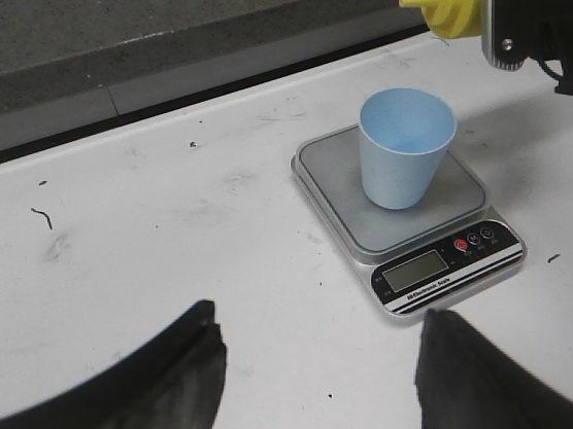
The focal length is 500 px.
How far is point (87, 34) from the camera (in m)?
0.485
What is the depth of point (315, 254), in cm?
45.7
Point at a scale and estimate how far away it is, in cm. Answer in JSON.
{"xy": [425, 256], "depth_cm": 43.2}
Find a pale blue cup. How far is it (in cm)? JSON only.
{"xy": [406, 123], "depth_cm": 43.0}
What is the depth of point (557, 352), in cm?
40.7
